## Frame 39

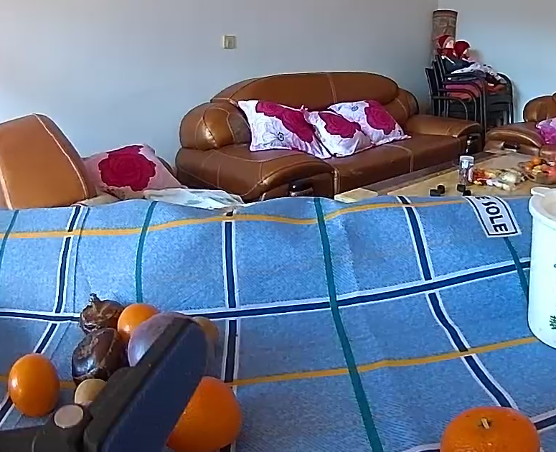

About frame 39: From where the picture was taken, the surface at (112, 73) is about 2372 millimeters away.
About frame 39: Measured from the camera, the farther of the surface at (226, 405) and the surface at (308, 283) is the surface at (308, 283).
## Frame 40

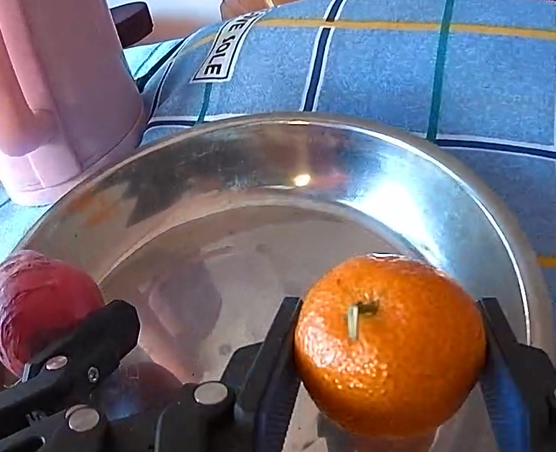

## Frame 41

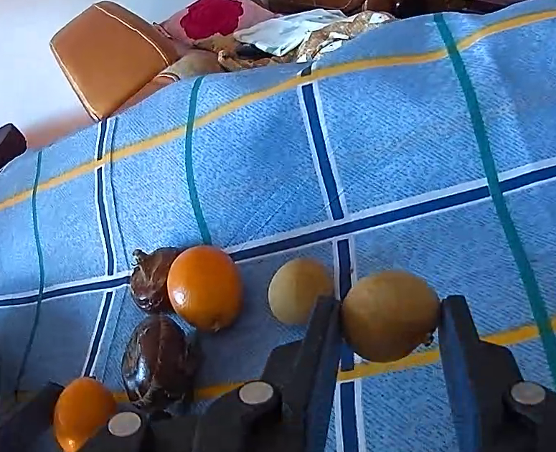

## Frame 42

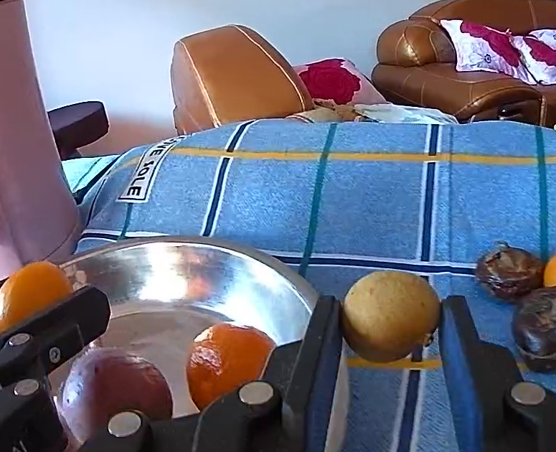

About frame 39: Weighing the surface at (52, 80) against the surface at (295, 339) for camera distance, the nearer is the surface at (295, 339).
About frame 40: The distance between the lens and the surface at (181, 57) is 352 millimeters.
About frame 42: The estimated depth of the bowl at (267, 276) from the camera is 236 millimeters.
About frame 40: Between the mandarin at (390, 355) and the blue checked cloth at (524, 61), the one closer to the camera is the mandarin.
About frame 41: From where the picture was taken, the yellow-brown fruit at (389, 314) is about 108 millimeters away.
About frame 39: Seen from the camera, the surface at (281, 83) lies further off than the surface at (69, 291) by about 2532 millimeters.
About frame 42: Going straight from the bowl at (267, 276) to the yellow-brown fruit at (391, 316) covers 132 millimeters.
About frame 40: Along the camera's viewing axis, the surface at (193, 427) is 70 millimeters out.
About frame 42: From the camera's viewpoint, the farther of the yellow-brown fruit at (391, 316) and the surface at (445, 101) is the surface at (445, 101).
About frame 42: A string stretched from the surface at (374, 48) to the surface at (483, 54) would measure 722 millimeters.
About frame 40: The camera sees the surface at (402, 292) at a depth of 92 millimeters.
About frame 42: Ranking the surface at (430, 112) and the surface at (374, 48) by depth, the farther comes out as the surface at (374, 48).
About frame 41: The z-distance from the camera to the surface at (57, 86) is 2094 millimeters.
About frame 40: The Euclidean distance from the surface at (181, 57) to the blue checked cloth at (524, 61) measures 270 millimeters.
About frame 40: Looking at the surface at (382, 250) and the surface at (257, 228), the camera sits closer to the surface at (382, 250).
